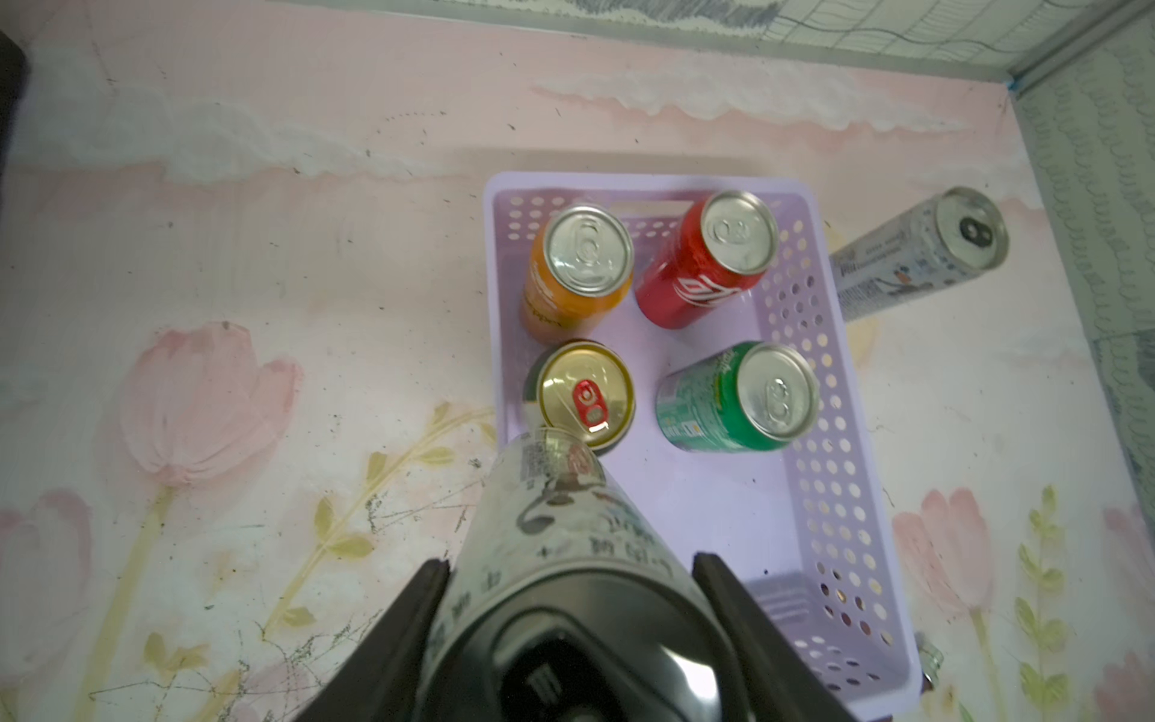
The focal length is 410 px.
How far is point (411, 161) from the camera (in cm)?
35.3
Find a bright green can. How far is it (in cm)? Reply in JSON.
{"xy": [740, 402], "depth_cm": 23.6}
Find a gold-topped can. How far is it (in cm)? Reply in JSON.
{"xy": [579, 384], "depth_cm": 22.0}
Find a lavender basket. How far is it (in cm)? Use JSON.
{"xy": [784, 509], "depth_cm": 34.6}
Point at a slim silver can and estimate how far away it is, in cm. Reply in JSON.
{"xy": [936, 246], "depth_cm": 25.4}
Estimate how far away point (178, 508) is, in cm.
27.3
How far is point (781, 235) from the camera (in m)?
0.34
